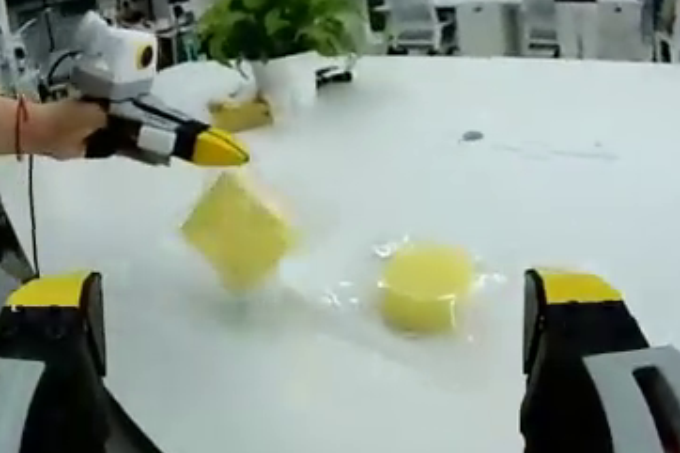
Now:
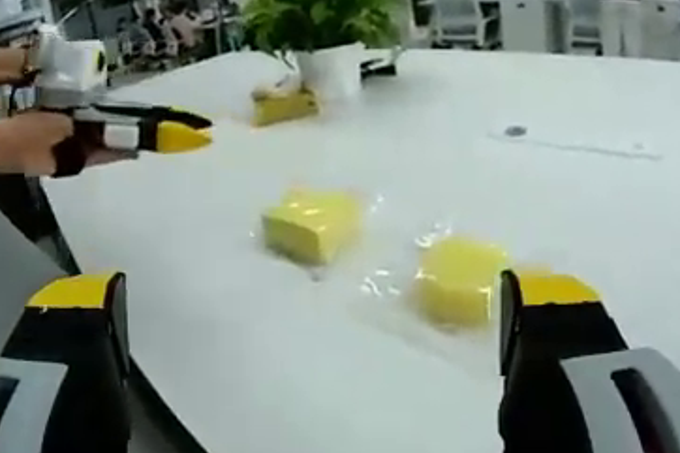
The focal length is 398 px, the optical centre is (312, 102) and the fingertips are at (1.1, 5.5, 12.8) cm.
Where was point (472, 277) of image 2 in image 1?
[439, 284]
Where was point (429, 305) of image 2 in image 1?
[391, 314]
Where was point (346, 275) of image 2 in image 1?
[303, 286]
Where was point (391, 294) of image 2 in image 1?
[352, 304]
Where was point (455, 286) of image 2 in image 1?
[420, 294]
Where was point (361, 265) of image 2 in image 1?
[318, 277]
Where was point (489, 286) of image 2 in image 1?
[454, 293]
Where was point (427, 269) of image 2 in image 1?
[388, 278]
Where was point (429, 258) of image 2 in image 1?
[391, 267]
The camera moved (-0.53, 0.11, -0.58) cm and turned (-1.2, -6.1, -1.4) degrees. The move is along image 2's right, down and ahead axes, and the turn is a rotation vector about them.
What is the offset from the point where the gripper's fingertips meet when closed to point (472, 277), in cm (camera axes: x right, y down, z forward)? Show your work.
Match in image 1: (439, 284)
Lens distortion: too large to triangulate
Estimated depth ≈ 27.0 cm
Right of the camera ≈ 12.4 cm
Down from the camera ≈ 13.6 cm
From the fingertips = (right, down, depth) − fingertips = (12.4, 13.6, 27.0) − (1.1, 5.5, 12.8) = (11.3, 8.1, 14.2) cm
If I closed now, would that point be between the fingertips? no
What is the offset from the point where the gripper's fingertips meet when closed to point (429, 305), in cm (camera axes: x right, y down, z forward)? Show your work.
Match in image 1: (391, 314)
Lens distortion: too large to triangulate
Estimated depth ≈ 28.6 cm
Right of the camera ≈ 9.6 cm
Down from the camera ≈ 16.7 cm
From the fingertips = (right, down, depth) − fingertips = (9.6, 16.7, 28.6) − (1.1, 5.5, 12.8) = (8.5, 11.2, 15.8) cm
If I closed now, would that point be between the fingertips? no
